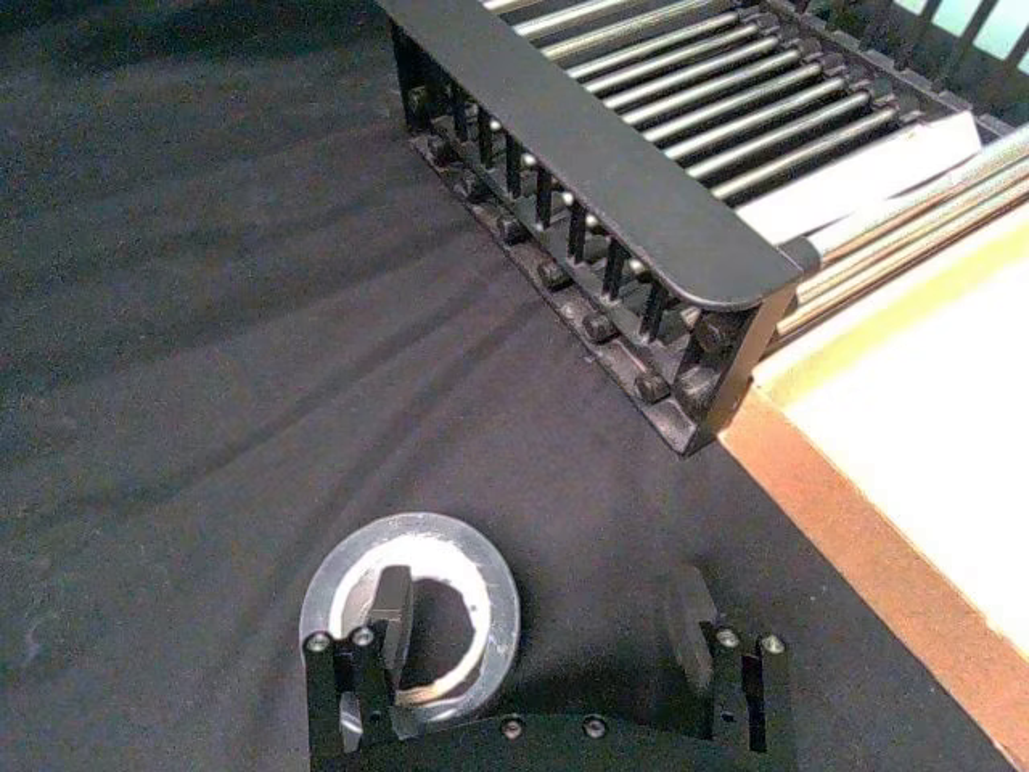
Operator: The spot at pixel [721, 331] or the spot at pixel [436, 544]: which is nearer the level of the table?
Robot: spot at pixel [436, 544]
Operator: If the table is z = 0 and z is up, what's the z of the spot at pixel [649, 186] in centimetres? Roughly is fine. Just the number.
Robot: 9
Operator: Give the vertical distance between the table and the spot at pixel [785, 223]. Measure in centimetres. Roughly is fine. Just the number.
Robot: 7
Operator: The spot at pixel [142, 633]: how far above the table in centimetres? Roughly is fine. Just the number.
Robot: 0
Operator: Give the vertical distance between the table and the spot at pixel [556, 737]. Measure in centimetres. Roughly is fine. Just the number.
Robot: 8
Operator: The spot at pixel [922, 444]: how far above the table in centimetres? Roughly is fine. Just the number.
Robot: 0
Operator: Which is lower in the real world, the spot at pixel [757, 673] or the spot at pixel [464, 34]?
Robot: spot at pixel [757, 673]
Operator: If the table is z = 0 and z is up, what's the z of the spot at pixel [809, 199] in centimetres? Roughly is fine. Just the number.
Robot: 7
